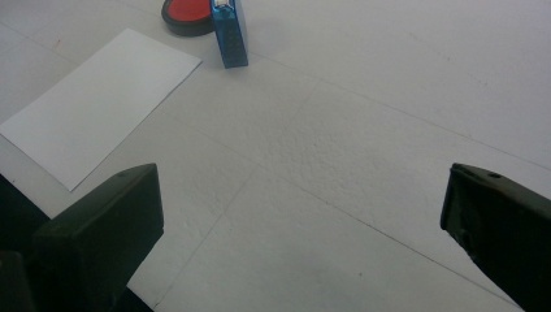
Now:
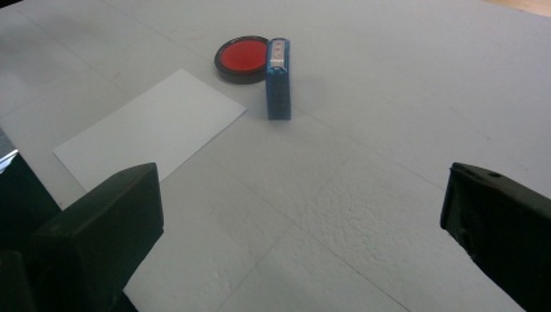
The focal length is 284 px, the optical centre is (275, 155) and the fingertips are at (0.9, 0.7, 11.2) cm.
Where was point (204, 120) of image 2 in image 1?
[158, 77]
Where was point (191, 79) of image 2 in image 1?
[139, 38]
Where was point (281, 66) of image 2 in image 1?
[226, 4]
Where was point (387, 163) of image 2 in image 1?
[350, 95]
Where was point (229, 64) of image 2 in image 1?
[177, 15]
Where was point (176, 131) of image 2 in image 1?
[129, 93]
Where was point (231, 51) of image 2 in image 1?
[178, 1]
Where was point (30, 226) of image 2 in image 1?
out of view
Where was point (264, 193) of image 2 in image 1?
[227, 140]
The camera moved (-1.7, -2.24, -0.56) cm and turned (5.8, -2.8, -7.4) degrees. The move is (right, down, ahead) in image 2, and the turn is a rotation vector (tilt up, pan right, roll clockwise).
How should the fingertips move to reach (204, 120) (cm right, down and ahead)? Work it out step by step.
Same point in image 1: (158, 77)
Lens distortion: small
Corrected for the turn = (158, 77) rotated by (-5.8, 2.8, 7.4) degrees = (185, 95)
Disparity in y = 95 - 120 = -25 px
Pixels from centre = 95 - 155 = -60 px
Depth = (focal length * move down - pixels from centre * move ahead) / disparity = (284 * (-2.24) - (-60) * (-0.56)) / (-25) = (-636.16 - 33.6) / (-25) = -669.76 / (-25) = 26.8 cm
Right of the camera = (x - centre x) * depth / focal length = (204 - 275) * 26.8 / 284 = -6.7 cm
Down from the camera = (y - centre y) * depth / focal length = (120 - 155) * 26.8 / 284 = -3.3 cm
Offset = (right, down, depth) - fingertips = (-6.7, -3.3, 26.8) - (0.9, 0.7, 11.2) = (-7.6, -4.0, 15.6) cm
Is that point where the fingertips would close? no
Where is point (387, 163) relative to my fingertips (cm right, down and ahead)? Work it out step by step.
Same point in image 1: (350, 95)
Lens distortion: small
Corrected for the turn = (350, 95) rotated by (-5.8, 2.8, 7.4) degrees = (369, 135)
Disparity in y = 135 - 163 = -28 px
Pixels from centre = 135 - 155 = -20 px
Depth = (focal length * move down - pixels from centre * move ahead) / disparity = (284 * (-2.24) - (-20) * (-0.56)) / (-28) = (-636.16 - 11.2) / (-28) = -647.36 / (-28) = 23.1 cm
Right of the camera = (x - centre x) * depth / focal length = (387 - 275) * 23.1 / 284 = 9.1 cm
Down from the camera = (y - centre y) * depth / focal length = (163 - 155) * 23.1 / 284 = 0.7 cm
Offset = (right, down, depth) - fingertips = (9.1, 0.7, 23.1) - (0.9, 0.7, 11.2) = (8.2, 0.0, 11.9) cm
Is that point where the fingertips would close? no
